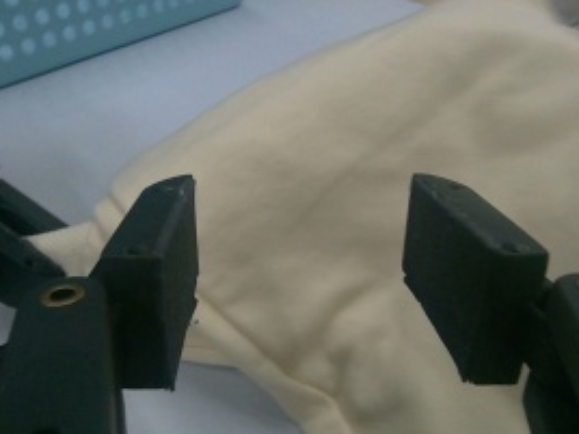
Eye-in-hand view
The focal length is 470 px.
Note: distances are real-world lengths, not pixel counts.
- Distance (point (x=273, y=344), point (x=130, y=288)): 9.8 centimeters
- range to point (x=204, y=396): 15.9 centimeters
- point (x=135, y=404) observed depth: 15.7 centimeters
